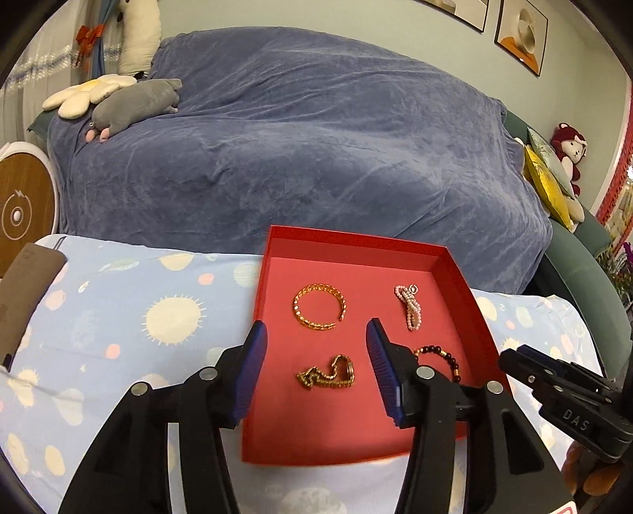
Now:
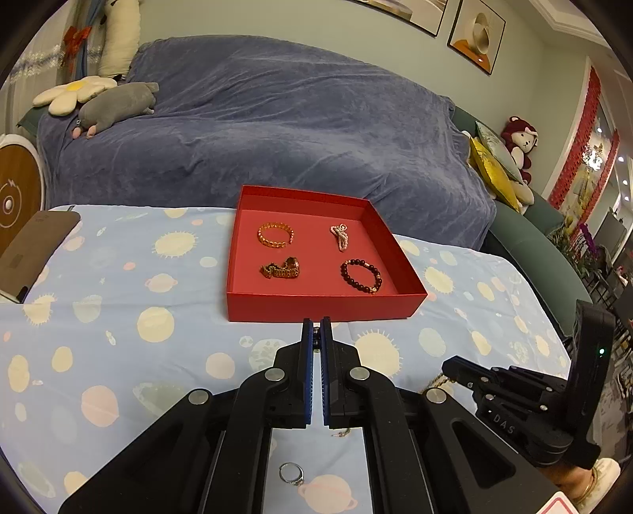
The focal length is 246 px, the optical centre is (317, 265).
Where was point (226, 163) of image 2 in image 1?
[257, 173]
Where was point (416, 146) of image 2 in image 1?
[472, 155]
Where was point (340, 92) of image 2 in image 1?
[387, 89]
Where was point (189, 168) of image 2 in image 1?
[213, 178]
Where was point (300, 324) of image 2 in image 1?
[349, 463]
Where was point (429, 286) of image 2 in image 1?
hidden
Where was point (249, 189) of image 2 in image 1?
[280, 231]
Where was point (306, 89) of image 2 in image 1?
[350, 86]
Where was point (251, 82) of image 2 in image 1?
[286, 76]
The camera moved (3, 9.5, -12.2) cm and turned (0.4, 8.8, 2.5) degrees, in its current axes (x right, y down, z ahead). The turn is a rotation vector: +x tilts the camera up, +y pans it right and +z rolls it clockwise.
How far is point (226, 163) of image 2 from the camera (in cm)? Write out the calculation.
Match in image 1: (257, 173)
Lens distortion: too large to triangulate
Estimated depth: about 71.3 cm
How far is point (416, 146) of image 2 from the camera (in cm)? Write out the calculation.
Match in image 1: (472, 155)
Lens distortion: too large to triangulate
Estimated depth: about 111.9 cm
